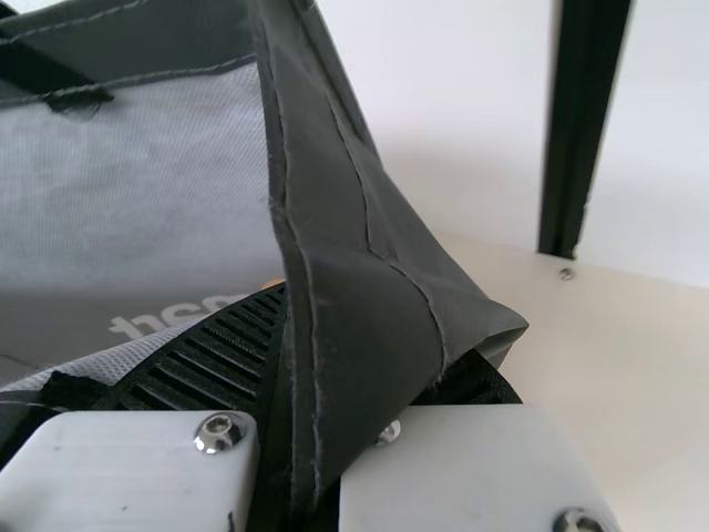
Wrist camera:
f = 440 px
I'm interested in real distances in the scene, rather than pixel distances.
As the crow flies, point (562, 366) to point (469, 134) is 23.5 cm.
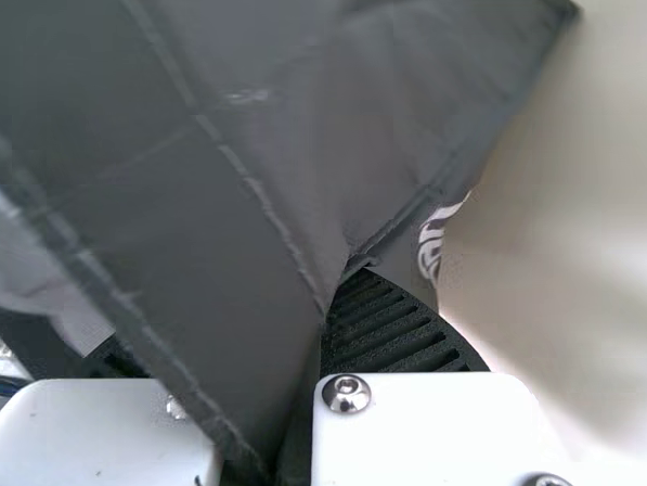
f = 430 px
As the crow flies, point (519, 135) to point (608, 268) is 12.3 cm.
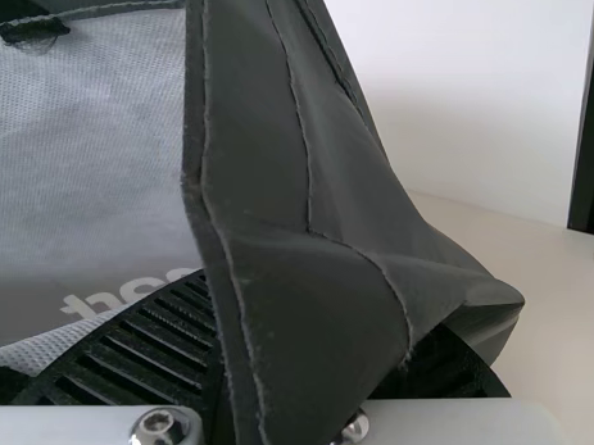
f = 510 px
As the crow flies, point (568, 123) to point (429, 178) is 16.3 cm.
